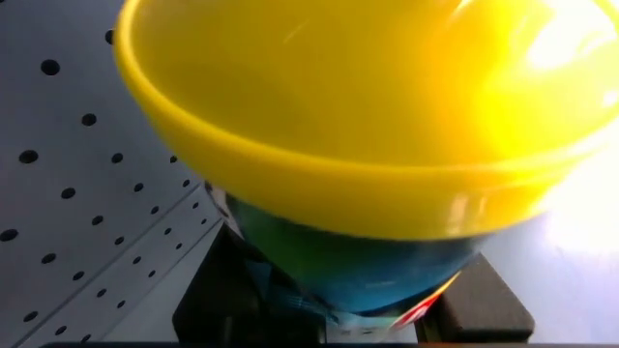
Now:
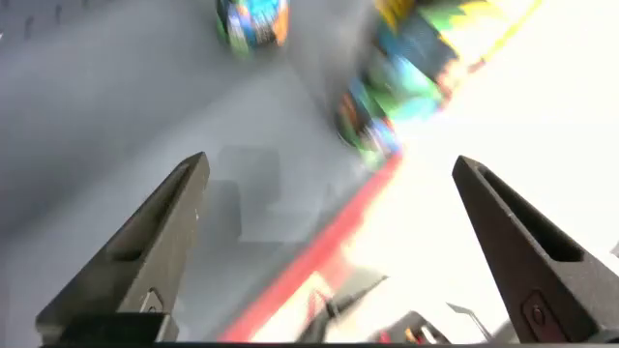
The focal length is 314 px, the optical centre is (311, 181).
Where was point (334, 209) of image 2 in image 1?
out of view
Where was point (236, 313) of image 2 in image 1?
out of view
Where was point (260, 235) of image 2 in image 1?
out of view
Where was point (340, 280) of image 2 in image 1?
out of view
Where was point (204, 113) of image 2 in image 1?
out of view
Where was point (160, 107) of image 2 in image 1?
out of view
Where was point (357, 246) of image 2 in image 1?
out of view
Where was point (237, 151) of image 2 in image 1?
out of view
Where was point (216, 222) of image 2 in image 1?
out of view
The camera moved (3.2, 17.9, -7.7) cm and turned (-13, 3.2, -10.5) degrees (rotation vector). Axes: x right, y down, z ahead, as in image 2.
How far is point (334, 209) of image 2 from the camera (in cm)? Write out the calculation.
Match in image 1: out of view, so can't triangulate
Depth by eye ≈ 24.6 cm
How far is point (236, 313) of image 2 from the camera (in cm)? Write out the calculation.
Match in image 1: out of view, so can't triangulate
Depth by eye ≈ 20.2 cm
